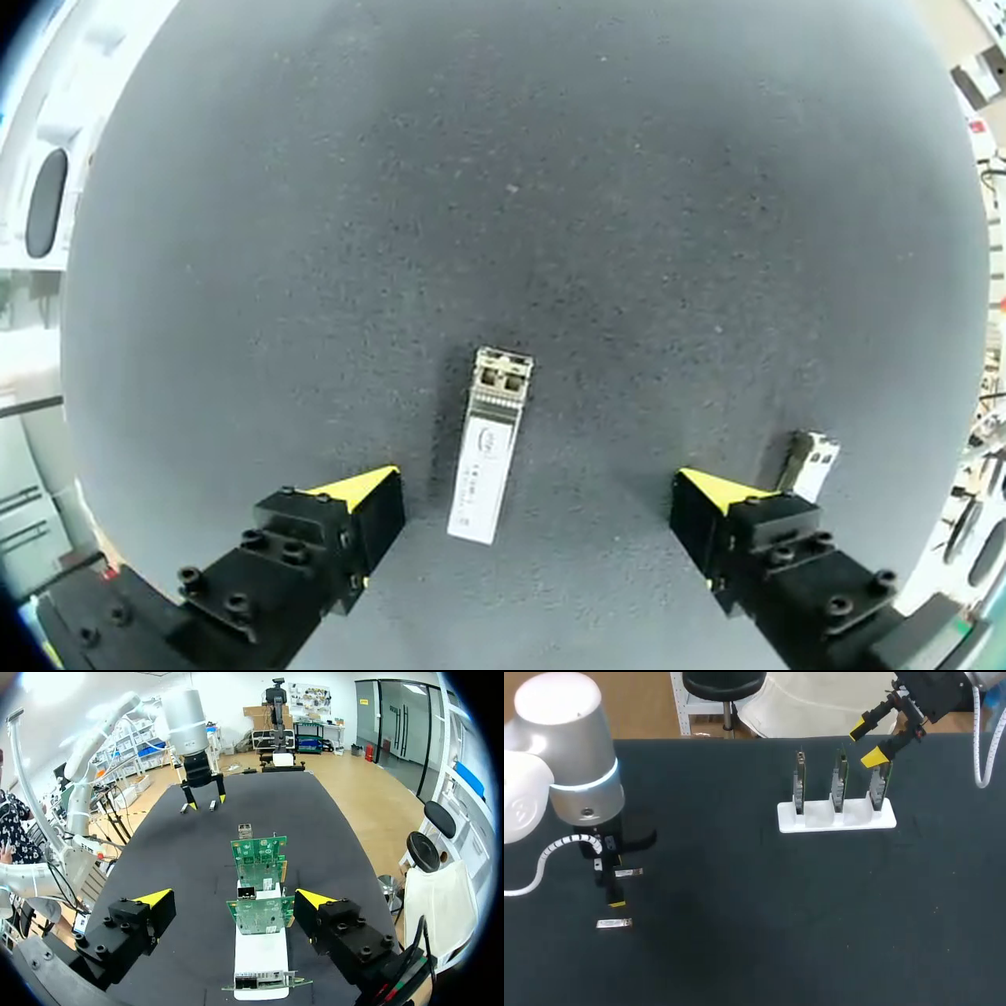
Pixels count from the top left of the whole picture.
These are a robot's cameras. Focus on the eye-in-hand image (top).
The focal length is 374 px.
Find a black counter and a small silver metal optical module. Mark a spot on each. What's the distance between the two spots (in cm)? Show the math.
Black counter: pixel (518, 172), depth ~ 9.9 cm
Small silver metal optical module: pixel (489, 468), depth ~ 9.2 cm
Gap in the image plane ~ 8.1 cm
Depth gap = 9.9 - 9.2 = 0.7 cm
Total distance = sqrt(gap in the image plane**2 + depth gap**2) = sqrt(8.1**2 + 0.7**2) = 8.1 cm
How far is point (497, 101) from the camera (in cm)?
9.8
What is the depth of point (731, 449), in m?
0.10
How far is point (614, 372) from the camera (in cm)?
10.0
